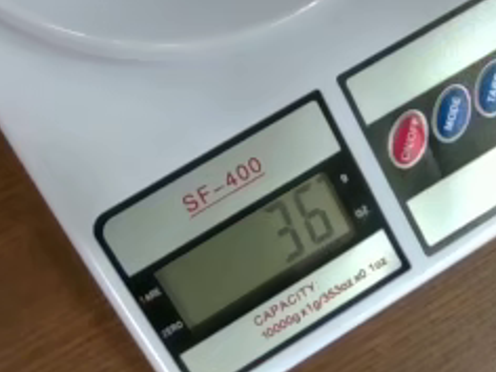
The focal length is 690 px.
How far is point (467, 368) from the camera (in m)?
0.211
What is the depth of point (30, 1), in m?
0.151
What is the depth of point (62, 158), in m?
0.166
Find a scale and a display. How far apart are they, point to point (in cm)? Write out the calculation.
Scale: at (293, 87), depth ≈ 17.6 cm
Display: at (278, 240), depth ≈ 18.1 cm
Difference across the image ≈ 4.0 cm
Depth difference = 18.1 - 17.6 = 0.5 cm
Straight-line distance = sqrt(difference across the image^2 + depth difference^2) = sqrt(4.0^2 + 0.5^2) = 4.0 cm
